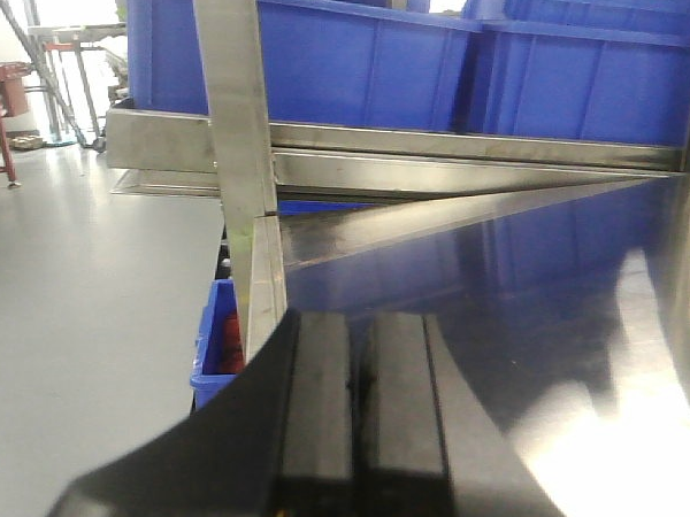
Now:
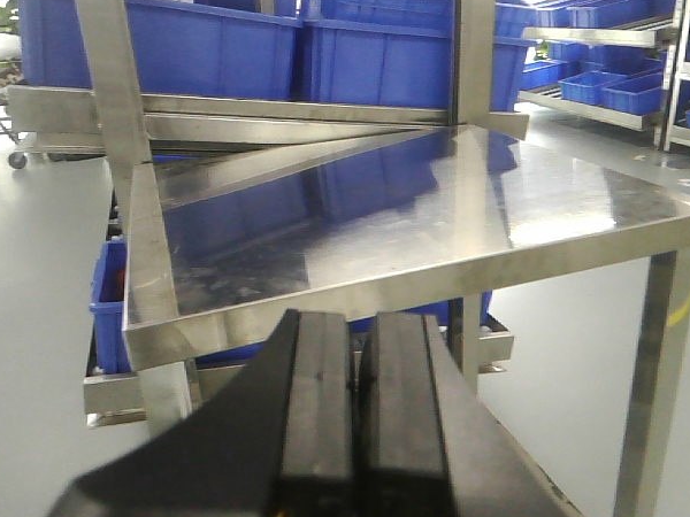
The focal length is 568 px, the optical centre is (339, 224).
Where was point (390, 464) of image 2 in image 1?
on the gripper
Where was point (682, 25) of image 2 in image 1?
out of view
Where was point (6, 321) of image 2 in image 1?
[112, 336]
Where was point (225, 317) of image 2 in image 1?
out of view
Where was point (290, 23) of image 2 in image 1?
[464, 27]
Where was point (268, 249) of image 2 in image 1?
hidden
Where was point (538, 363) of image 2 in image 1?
out of view
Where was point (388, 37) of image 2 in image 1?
[602, 45]
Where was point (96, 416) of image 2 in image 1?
hidden
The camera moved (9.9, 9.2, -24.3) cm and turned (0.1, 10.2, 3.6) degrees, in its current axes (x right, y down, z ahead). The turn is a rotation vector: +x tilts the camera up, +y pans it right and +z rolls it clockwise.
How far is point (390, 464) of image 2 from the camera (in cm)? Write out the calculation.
Same point in image 1: it moves with the camera, so can't triangulate
Depth: about 7.2 cm
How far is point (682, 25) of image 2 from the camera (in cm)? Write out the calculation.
Same point in image 1: out of view, so can't triangulate
Depth: about 329.9 cm
